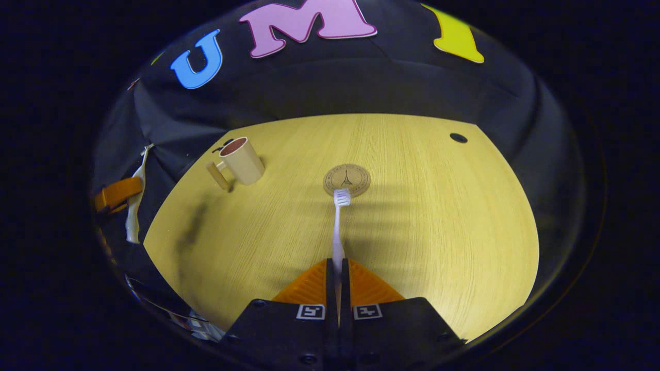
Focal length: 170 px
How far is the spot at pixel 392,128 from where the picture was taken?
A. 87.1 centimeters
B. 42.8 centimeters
B.
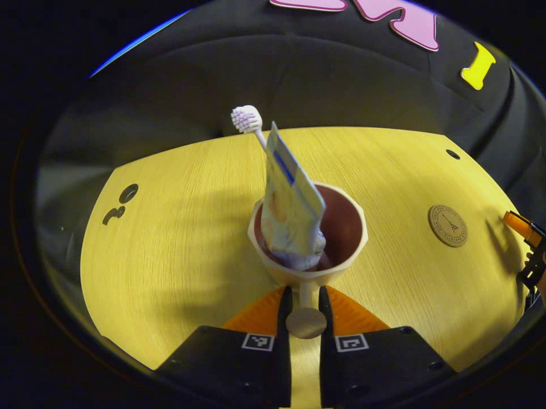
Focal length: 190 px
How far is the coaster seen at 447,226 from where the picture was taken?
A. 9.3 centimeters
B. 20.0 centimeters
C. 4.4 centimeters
B.
